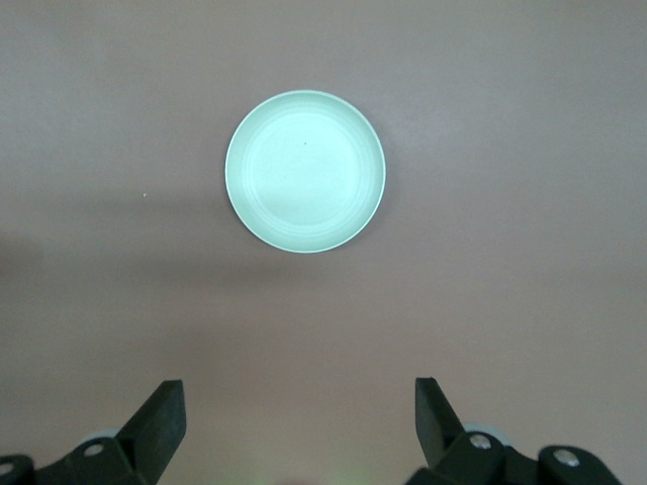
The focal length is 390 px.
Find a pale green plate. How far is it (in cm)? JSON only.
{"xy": [304, 170], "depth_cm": 56.8}
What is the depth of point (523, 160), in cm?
57.0
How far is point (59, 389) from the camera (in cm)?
64.4
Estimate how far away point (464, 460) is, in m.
0.097
